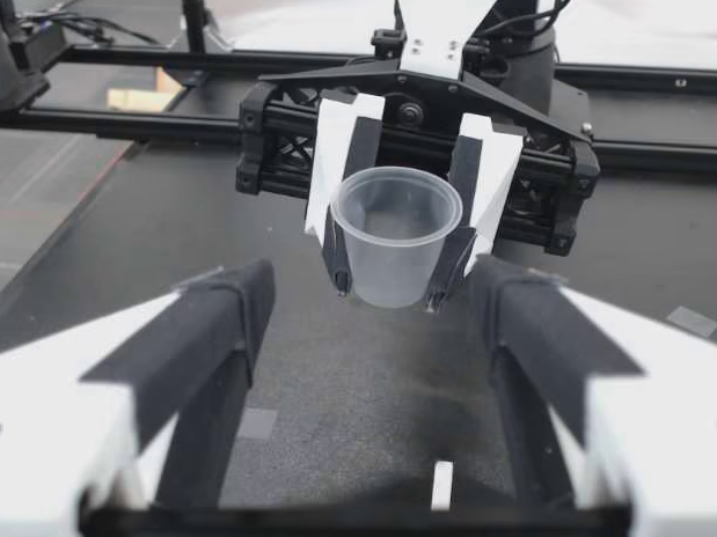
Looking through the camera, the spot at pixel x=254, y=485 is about 384 mm away.
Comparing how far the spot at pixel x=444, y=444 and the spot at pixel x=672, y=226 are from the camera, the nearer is the spot at pixel x=444, y=444.
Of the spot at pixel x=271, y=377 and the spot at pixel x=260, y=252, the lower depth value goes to the spot at pixel x=271, y=377.
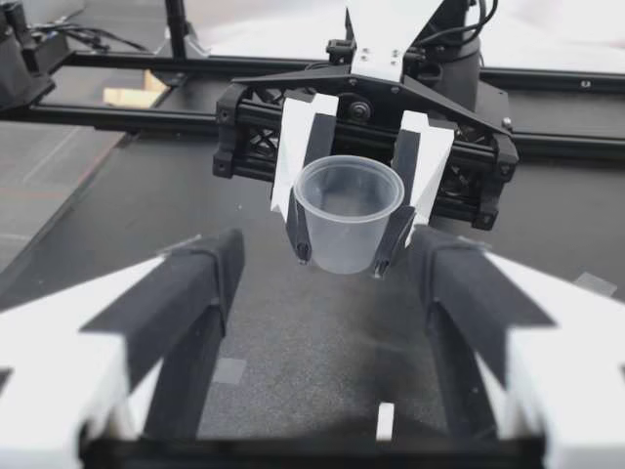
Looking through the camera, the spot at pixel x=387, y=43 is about 316 mm away.
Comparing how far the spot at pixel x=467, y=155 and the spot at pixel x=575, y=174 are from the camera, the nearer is the spot at pixel x=467, y=155.
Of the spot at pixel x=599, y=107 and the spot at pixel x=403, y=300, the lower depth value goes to the spot at pixel x=403, y=300.
